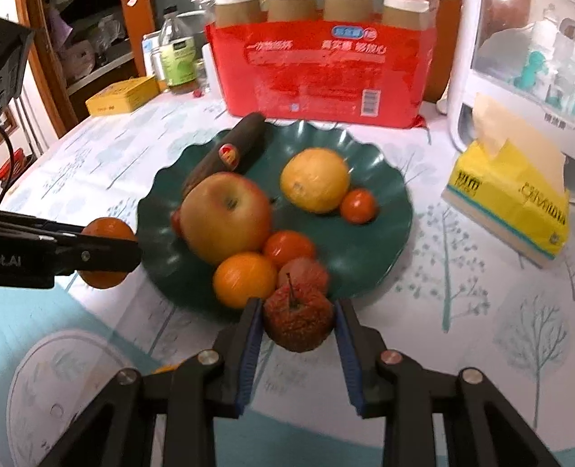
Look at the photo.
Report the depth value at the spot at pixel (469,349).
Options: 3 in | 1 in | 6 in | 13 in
6 in
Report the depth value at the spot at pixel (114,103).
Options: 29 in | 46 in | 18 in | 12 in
18 in
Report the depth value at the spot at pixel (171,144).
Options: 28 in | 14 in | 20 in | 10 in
14 in
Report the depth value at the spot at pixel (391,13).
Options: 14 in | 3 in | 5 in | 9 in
9 in
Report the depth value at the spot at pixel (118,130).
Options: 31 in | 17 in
17 in
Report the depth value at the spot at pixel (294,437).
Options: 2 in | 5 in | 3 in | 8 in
5 in
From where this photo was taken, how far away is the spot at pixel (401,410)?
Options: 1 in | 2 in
2 in
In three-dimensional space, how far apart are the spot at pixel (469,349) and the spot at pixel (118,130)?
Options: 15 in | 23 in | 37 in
23 in
